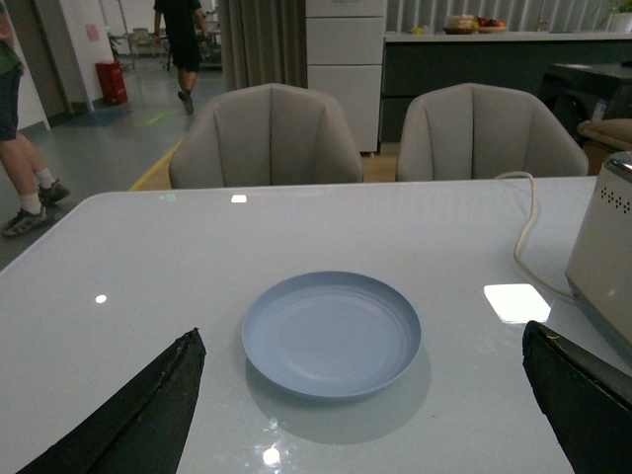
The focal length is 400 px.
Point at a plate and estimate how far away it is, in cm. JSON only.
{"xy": [330, 335], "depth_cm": 45.2}
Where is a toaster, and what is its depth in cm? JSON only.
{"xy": [599, 262], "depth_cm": 44.2}
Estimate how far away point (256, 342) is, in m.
0.44
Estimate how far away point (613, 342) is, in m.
0.43
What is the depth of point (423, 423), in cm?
35.5
